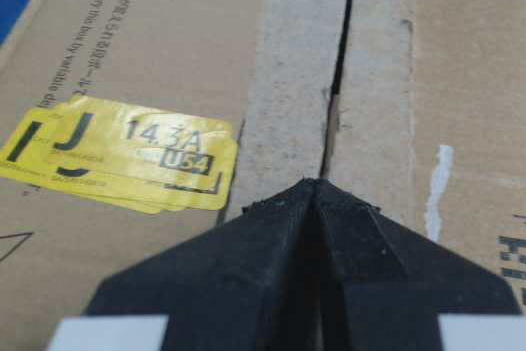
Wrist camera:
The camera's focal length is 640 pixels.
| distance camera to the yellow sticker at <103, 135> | 19.3 cm |
